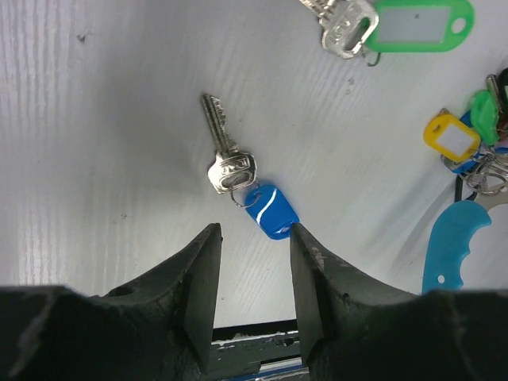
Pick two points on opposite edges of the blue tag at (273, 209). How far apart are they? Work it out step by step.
Actual span: about 2.1 cm
Edges: (258, 223), (286, 200)
Apparent span = sqrt((286 - 258)^2 + (223 - 200)^2) = 36 px
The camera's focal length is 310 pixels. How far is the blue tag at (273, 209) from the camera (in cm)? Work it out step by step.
Distance from the camera = focal length * actual span / apparent span = 310 * 2.1 / 36 = 18.1 cm
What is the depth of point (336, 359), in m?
0.065
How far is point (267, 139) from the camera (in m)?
0.155
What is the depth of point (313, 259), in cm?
9.7
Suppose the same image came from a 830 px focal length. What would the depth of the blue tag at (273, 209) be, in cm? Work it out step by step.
Distance from the camera = focal length * actual span / apparent span = 830 * 2.1 / 36 = 48.4 cm
